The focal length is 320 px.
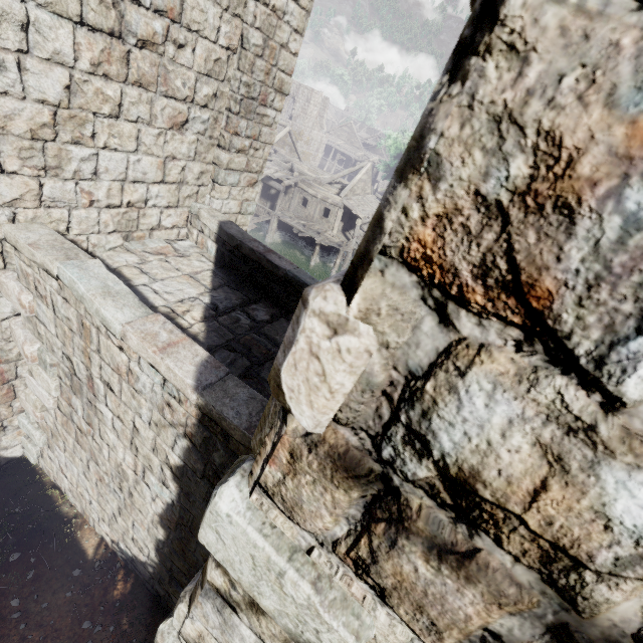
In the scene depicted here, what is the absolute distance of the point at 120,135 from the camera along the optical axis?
16.4ft

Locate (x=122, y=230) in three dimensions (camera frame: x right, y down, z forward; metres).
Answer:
(-3.70, -1.68, 5.96)

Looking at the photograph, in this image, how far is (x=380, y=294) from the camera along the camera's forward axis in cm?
61

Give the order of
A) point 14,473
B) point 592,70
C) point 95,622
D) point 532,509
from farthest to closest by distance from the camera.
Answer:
point 14,473
point 95,622
point 532,509
point 592,70

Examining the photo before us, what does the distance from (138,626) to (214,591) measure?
6.61m

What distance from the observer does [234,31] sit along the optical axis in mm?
5418

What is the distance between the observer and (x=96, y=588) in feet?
19.4

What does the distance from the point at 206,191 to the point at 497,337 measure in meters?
7.56

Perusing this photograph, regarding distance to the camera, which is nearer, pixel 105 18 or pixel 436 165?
pixel 436 165

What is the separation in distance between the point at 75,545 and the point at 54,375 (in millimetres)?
3868

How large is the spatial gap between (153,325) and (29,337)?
2.80 metres

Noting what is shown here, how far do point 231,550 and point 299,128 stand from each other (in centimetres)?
4802

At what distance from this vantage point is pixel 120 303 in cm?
379

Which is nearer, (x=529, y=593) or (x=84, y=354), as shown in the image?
(x=529, y=593)

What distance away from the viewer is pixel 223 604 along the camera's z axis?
1418mm

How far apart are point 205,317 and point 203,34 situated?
4475 mm

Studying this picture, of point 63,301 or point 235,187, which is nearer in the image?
point 63,301

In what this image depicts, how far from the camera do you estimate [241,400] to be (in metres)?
3.31

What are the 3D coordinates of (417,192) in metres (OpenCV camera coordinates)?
(0.16, -0.21, 0.52)

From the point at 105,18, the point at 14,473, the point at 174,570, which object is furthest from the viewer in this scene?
the point at 14,473

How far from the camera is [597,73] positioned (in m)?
0.39

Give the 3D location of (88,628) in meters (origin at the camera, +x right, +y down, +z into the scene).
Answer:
(-3.96, 5.23, 5.48)

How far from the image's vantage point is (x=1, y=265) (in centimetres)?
477
